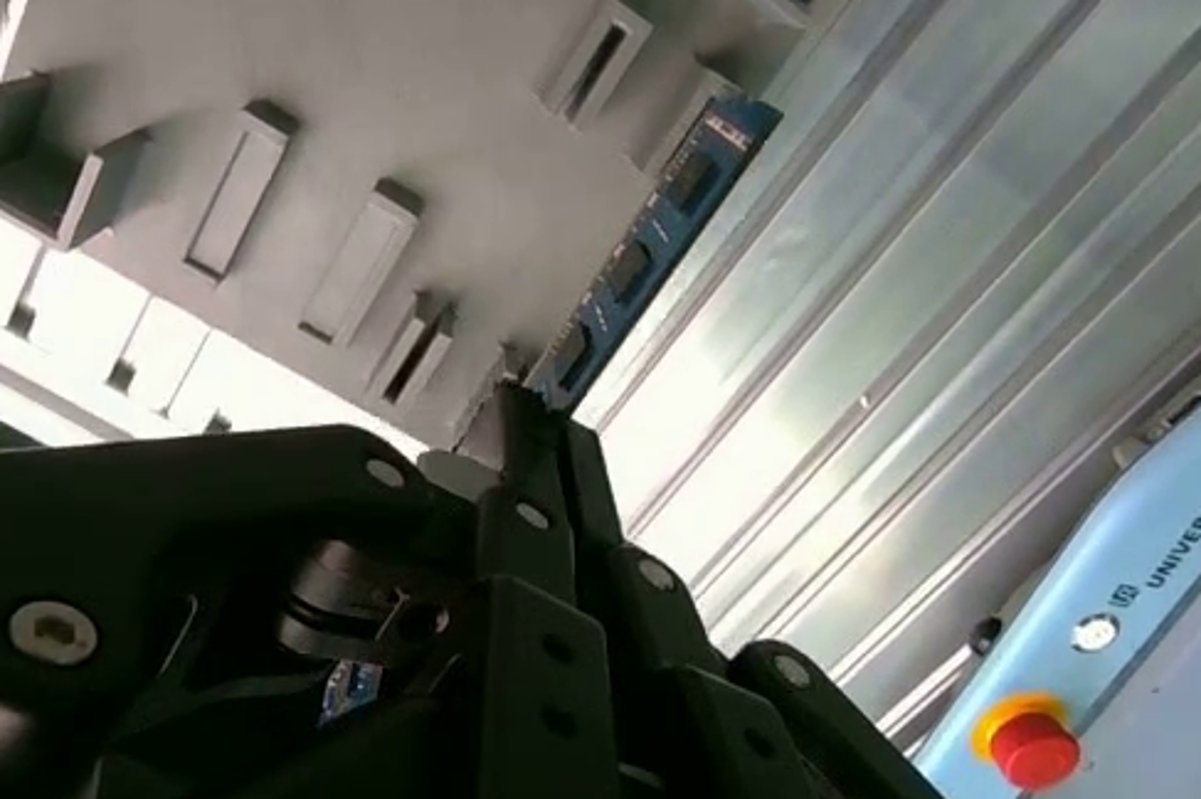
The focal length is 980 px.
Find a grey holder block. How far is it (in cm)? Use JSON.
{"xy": [60, 196], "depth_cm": 30.9}
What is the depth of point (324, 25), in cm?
29.6
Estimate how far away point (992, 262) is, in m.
0.335
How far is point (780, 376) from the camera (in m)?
0.357
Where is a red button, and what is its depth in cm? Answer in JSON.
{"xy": [1037, 750], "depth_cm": 36.1}
